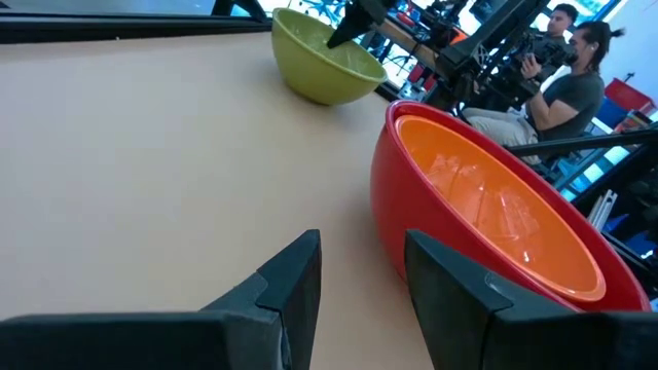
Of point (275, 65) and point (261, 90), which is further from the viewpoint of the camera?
point (275, 65)

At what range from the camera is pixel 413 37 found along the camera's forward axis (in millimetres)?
2417

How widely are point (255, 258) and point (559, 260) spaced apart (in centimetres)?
30.1

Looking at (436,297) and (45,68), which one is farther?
(45,68)

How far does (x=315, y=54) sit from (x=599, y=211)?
69.2 centimetres

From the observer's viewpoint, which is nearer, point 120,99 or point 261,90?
point 120,99

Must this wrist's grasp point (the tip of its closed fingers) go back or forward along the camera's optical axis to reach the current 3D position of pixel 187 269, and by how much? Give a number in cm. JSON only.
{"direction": "forward", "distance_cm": 11.0}

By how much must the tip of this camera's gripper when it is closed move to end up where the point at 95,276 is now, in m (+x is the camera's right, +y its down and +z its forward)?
(-0.144, 0.031, 0.077)

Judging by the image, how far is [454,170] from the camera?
394 millimetres

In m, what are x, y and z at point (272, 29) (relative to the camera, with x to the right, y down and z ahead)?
(-0.084, -0.228, 0.474)

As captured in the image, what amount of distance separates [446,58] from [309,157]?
1.340 ft

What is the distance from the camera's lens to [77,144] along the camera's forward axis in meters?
0.251

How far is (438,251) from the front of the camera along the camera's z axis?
0.286 ft

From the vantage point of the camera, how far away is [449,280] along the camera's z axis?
72 millimetres

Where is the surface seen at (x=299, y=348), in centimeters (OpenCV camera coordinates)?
(-0.7, 3.5, 7.3)

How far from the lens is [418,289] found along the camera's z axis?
9.1cm

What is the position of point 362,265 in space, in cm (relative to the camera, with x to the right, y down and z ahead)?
(2.8, 7.1, 30.7)

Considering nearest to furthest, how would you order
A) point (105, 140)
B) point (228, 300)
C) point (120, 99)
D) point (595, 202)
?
point (228, 300), point (105, 140), point (120, 99), point (595, 202)

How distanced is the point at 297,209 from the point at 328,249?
5.1 centimetres

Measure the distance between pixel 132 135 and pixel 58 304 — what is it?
0.543ft

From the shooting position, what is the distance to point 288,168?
0.371m

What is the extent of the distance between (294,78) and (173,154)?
0.242 meters

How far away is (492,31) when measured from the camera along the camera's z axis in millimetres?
629

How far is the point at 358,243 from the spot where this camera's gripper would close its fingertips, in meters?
0.223

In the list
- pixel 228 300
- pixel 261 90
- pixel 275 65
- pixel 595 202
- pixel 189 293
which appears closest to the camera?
pixel 228 300

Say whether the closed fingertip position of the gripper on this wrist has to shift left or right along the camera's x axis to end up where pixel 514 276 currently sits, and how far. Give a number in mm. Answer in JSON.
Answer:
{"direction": "right", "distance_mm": 96}

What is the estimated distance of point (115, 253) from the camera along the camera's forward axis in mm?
203
